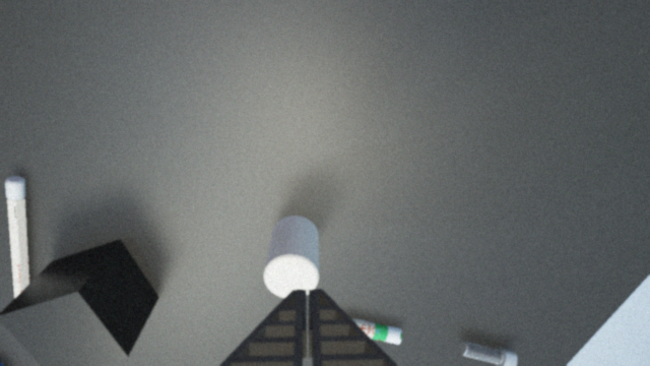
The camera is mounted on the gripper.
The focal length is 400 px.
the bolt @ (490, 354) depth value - 28.5 centimeters
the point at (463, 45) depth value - 20.6 centimeters
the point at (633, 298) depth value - 134.2 centimeters
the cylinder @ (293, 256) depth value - 20.8 centimeters
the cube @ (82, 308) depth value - 21.1 centimeters
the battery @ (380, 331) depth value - 27.6 centimeters
